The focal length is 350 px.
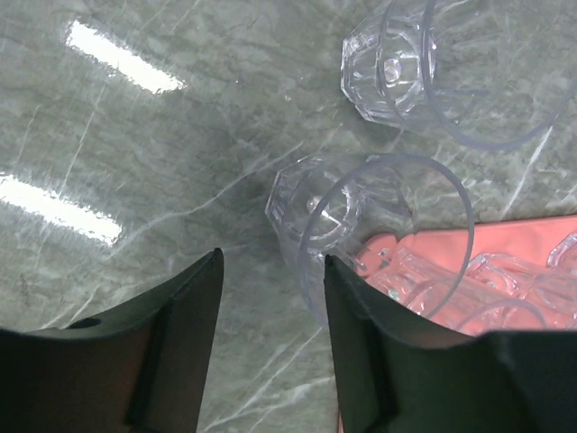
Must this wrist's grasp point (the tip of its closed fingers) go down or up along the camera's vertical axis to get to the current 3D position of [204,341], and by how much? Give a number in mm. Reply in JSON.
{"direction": "down", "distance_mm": 23}

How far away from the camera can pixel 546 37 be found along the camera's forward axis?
246mm

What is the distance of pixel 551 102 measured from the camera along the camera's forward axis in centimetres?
26.4

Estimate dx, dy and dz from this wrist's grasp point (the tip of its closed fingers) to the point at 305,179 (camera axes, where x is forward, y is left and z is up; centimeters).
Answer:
(7.2, -1.7, 4.2)

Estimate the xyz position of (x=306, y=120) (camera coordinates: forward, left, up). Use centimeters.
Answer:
(21.1, -1.2, 5.9)

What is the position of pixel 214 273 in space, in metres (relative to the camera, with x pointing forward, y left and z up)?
(0.130, 0.027, -0.020)

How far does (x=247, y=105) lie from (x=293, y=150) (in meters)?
0.037

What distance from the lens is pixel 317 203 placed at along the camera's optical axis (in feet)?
0.748

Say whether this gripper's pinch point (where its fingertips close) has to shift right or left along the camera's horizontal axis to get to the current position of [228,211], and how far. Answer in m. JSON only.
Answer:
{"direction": "left", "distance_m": 0.029}

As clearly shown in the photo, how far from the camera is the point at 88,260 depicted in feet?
0.642

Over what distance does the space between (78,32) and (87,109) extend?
0.116ft

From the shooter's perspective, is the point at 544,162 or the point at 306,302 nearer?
the point at 306,302

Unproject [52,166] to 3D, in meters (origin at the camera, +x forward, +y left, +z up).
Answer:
(0.178, 0.120, 0.027)

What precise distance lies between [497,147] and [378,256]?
0.122 m

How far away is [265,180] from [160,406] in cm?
15.1

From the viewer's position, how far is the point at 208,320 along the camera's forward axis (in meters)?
0.122

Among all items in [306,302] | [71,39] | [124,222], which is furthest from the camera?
[306,302]

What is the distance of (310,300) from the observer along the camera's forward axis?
0.803 ft

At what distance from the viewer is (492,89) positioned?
245 mm

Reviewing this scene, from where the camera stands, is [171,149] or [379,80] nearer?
[171,149]

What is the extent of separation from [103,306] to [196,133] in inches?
4.51

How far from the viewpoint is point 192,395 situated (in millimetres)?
104

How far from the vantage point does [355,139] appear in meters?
0.224

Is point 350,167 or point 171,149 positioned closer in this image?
point 171,149

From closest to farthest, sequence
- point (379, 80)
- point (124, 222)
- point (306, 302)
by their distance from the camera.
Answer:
point (124, 222) → point (379, 80) → point (306, 302)

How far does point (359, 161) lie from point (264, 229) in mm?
75

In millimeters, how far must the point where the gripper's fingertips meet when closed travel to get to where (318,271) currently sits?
98
